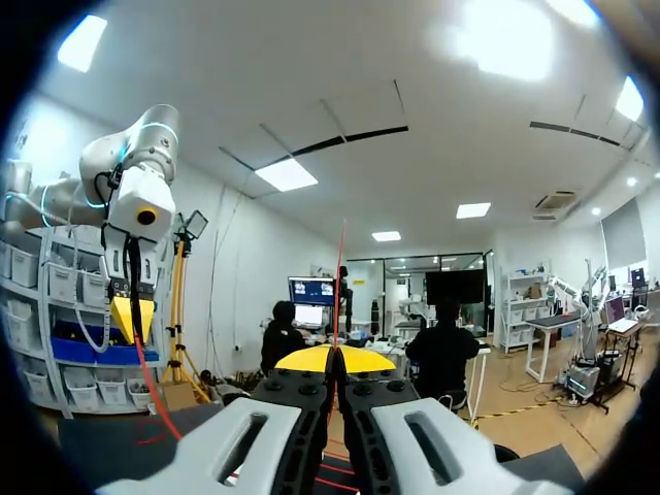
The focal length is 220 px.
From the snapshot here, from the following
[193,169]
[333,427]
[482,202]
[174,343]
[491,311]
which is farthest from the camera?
[491,311]

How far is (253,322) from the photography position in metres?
2.959

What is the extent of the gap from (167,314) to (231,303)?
1296 millimetres

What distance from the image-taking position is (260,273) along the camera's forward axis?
3.220m

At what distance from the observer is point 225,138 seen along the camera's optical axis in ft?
5.673

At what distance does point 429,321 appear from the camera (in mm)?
2645

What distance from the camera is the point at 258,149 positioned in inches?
77.85

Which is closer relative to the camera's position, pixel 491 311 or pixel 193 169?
pixel 193 169

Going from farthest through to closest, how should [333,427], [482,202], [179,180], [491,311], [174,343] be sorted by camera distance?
[491,311], [482,202], [179,180], [333,427], [174,343]

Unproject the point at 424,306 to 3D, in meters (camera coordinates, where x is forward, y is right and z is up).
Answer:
(2.944, 1.301, -0.799)

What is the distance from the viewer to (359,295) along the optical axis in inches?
217.04

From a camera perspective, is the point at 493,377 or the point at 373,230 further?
the point at 373,230

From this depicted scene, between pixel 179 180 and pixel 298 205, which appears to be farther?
pixel 298 205

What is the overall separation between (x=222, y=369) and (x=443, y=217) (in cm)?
427.4

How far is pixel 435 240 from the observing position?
17.027 ft

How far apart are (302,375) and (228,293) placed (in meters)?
2.941

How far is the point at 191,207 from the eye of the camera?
2.115m

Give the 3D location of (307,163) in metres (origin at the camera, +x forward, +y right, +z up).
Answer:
(2.288, -0.314, 0.999)

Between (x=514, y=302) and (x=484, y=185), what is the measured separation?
95.48 inches

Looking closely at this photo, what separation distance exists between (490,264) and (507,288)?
160.9cm

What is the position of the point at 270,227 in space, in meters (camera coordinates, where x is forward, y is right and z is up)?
(3.529, -1.094, 0.421)

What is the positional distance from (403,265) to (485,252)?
91.09 inches

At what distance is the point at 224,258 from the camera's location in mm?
2593
